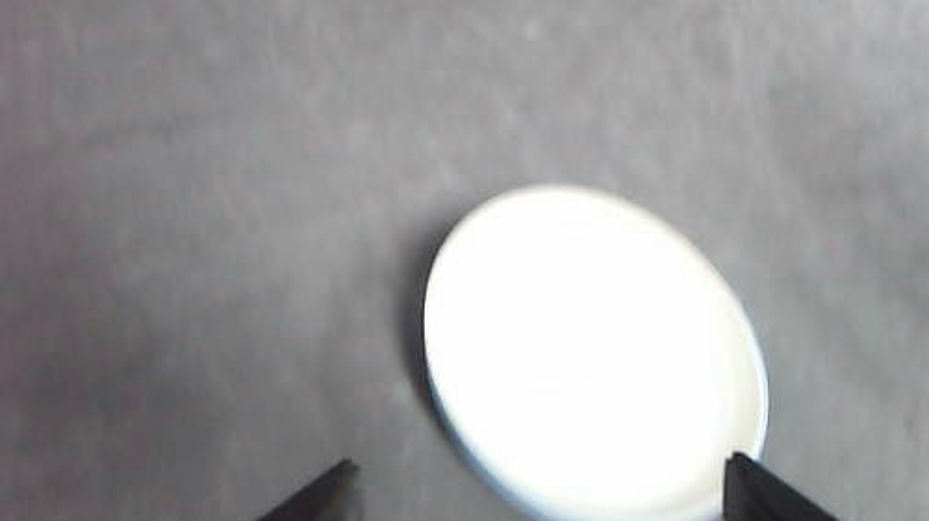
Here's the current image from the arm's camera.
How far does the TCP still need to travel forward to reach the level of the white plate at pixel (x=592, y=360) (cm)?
Roughly 33.0 centimetres.
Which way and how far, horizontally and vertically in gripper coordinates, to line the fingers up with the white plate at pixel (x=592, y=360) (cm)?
Right 2.5 centimetres, then down 14.1 centimetres.
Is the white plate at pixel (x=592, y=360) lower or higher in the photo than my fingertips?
Higher.
